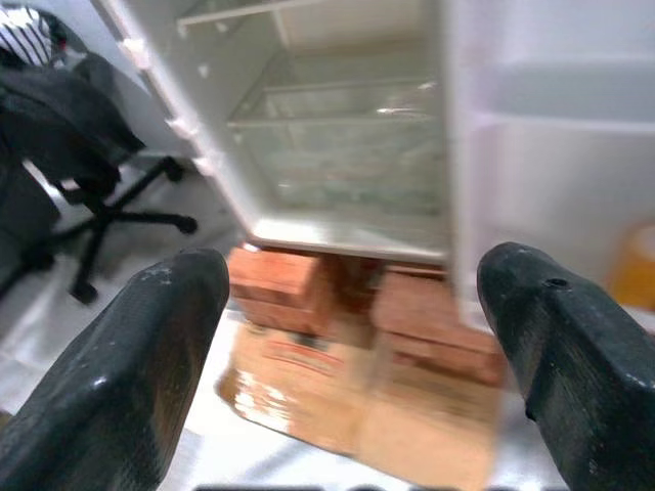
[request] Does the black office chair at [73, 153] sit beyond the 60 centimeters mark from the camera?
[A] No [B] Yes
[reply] B
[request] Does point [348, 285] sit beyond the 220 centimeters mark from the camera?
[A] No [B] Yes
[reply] A
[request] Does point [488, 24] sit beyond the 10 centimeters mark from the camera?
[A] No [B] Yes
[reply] B
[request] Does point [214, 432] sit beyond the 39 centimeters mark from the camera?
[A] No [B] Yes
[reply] B
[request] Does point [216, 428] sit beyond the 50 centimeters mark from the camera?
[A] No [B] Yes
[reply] B
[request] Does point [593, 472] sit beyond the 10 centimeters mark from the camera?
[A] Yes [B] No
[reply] B
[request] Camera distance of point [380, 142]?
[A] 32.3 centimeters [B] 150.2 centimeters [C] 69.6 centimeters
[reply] C
